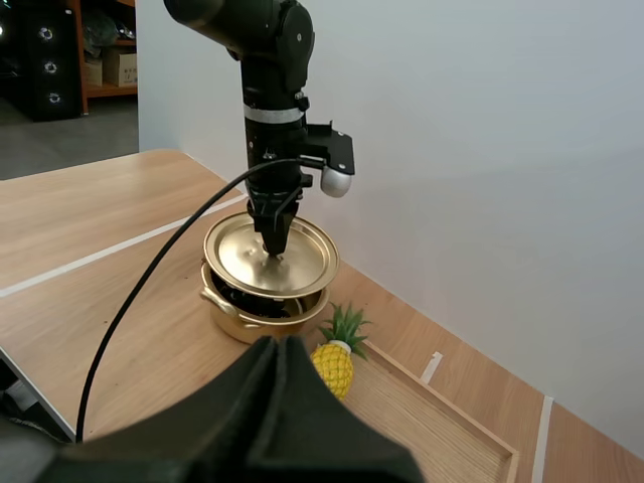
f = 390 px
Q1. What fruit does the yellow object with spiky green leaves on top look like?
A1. Pineapple

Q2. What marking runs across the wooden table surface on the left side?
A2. A white stripe

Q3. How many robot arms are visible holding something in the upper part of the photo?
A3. One

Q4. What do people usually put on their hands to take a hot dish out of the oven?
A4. Oven mitts

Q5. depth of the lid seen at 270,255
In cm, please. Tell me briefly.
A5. It's roughly 48.3 centimetres from the lens.

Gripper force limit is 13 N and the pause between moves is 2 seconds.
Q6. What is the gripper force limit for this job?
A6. The gripper force limit is 13 N.

